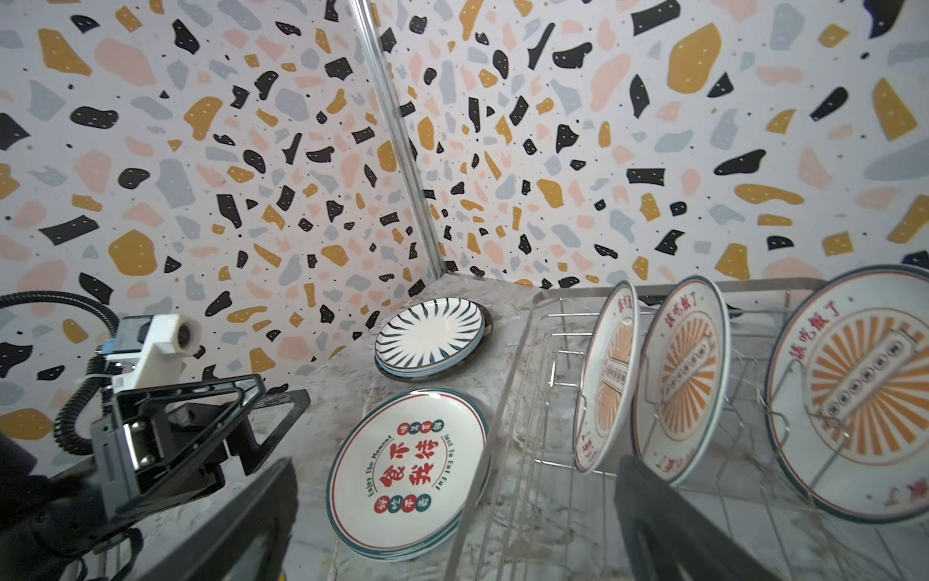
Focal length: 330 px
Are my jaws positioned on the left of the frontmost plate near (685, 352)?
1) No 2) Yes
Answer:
2) Yes
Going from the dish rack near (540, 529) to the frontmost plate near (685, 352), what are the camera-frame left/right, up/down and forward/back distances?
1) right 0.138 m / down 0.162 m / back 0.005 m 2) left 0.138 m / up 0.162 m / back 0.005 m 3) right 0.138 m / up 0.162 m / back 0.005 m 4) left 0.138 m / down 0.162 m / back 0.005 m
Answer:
3) right 0.138 m / up 0.162 m / back 0.005 m
